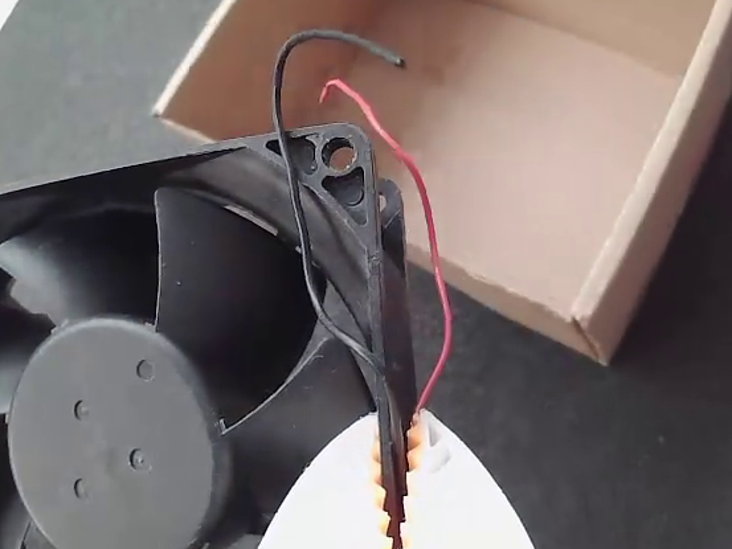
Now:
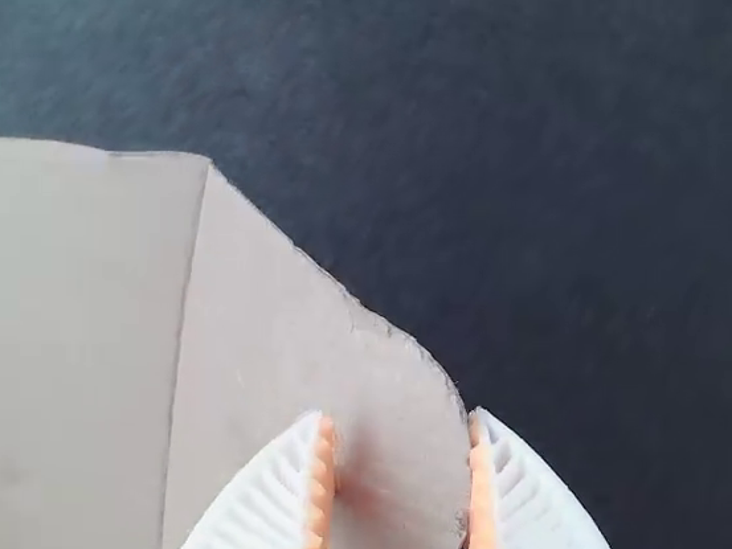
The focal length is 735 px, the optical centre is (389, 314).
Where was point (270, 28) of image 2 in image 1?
out of view
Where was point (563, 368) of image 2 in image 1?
out of view
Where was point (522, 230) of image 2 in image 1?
out of view
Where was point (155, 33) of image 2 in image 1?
out of view
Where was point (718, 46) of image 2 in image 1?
out of view
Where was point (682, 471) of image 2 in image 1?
out of view
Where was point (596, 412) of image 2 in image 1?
out of view
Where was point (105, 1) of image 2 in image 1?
out of view
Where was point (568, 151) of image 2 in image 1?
out of view
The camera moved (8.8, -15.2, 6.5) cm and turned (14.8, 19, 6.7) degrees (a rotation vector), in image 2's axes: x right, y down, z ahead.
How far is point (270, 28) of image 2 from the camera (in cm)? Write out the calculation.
Same point in image 1: out of view, so can't triangulate
Estimated depth ≈ 37.8 cm
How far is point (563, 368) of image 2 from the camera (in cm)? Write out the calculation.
Same point in image 1: out of view, so can't triangulate
Estimated depth ≈ 28.2 cm
